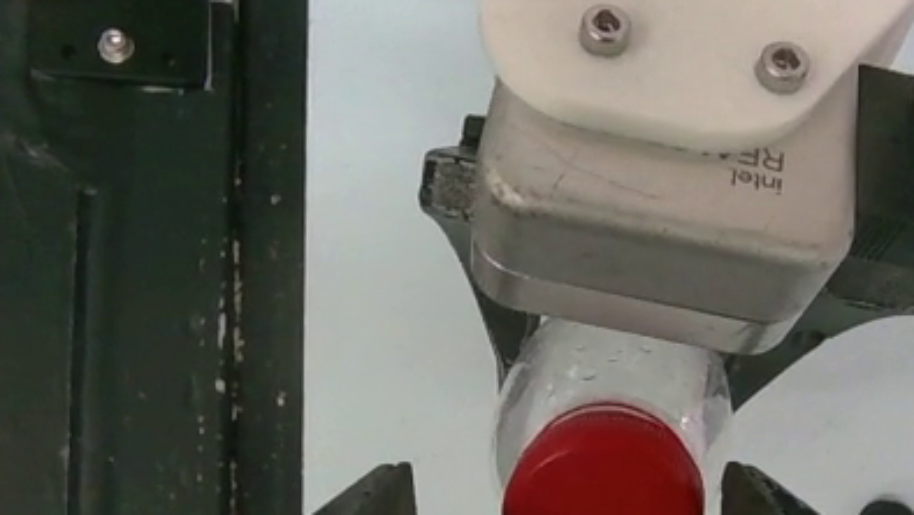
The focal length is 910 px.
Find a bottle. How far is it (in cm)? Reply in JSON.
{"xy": [611, 425], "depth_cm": 13.8}
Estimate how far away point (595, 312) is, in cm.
11.0
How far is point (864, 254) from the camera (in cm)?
10.4
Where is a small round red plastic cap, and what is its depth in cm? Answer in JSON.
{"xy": [604, 495], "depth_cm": 13.6}
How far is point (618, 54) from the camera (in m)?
0.095
